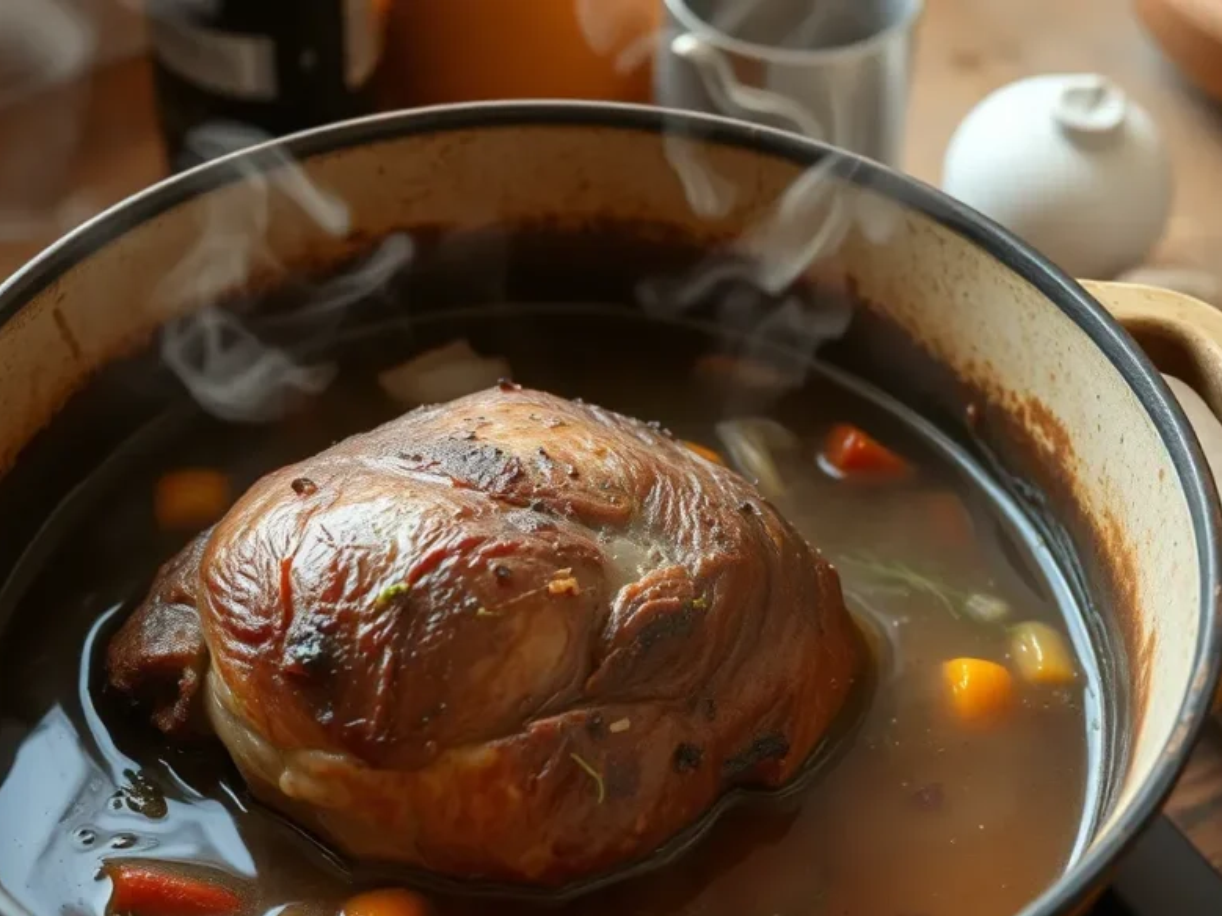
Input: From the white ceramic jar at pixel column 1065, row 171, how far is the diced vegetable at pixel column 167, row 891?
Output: ~0.300 m.
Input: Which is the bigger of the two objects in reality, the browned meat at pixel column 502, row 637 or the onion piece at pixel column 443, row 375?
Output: The browned meat.
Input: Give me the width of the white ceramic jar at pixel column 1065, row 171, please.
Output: ~0.057 m.
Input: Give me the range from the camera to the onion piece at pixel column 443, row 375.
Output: ~0.590 m.
